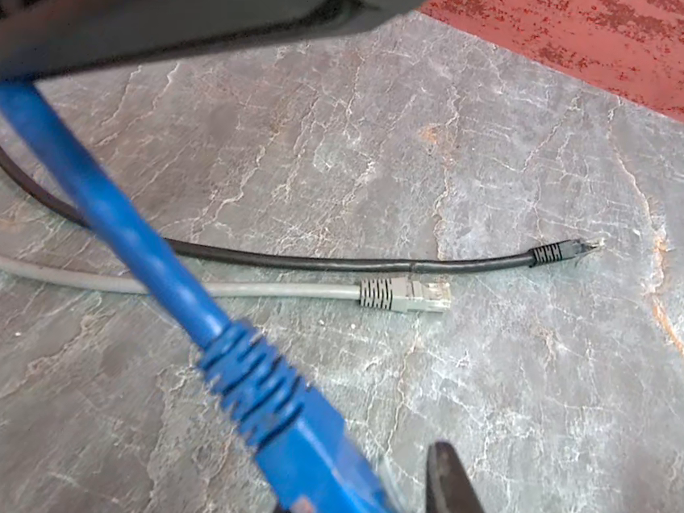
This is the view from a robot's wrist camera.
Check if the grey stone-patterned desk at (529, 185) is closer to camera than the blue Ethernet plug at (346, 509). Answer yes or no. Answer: No.
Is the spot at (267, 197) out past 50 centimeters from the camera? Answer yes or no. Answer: No.
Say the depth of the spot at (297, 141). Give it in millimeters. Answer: Around 330 millimeters.
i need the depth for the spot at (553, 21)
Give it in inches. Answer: Around 18.1 inches.
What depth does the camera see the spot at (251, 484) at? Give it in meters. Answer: Around 0.214 meters.
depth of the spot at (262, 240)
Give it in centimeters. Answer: Around 28.2 centimeters.
